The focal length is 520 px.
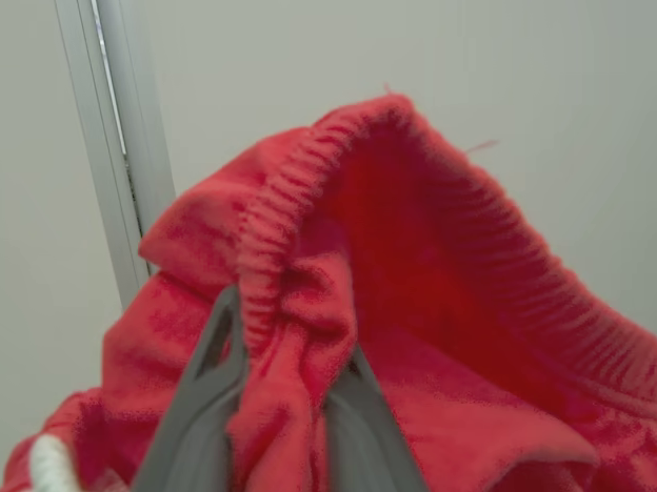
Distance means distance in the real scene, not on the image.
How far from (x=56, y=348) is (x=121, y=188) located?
0.150 metres

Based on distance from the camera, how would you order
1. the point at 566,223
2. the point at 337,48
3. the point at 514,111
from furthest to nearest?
the point at 566,223 > the point at 514,111 > the point at 337,48

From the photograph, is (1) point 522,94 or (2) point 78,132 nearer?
(2) point 78,132

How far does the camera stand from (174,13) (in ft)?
1.550

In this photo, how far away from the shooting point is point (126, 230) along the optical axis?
450 millimetres

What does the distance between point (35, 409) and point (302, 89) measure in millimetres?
399

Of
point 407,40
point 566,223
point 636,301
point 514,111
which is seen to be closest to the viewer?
point 407,40

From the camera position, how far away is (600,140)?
827 millimetres

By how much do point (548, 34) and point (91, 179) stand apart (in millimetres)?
640

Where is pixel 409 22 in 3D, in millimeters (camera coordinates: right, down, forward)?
(92, -260, 615)

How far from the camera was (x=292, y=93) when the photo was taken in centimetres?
53.9

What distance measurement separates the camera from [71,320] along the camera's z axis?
42.2 cm

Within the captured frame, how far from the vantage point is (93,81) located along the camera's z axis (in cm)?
45.0

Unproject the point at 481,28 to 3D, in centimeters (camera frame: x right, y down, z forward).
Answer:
(19.3, -27.6, 67.8)

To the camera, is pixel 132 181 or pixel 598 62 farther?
pixel 598 62

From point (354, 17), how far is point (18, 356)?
47.8 cm

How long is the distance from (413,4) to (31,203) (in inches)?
18.59

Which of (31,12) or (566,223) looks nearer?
(31,12)

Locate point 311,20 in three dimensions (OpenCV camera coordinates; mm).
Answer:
(-19, -236, 547)

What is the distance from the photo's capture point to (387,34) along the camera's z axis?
1.969 ft

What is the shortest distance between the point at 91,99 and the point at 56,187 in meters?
0.089

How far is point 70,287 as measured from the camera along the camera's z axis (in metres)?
0.420

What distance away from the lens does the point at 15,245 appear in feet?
1.305
